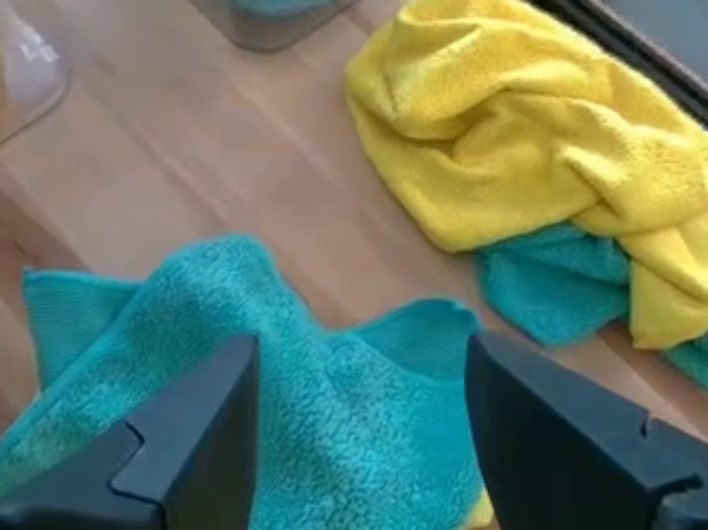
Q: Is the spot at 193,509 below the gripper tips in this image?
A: yes
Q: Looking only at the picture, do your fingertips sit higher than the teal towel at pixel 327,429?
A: yes
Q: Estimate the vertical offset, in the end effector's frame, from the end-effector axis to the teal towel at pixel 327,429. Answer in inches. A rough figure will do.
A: down by 5 inches
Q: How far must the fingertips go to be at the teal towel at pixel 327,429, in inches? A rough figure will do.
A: 8 inches
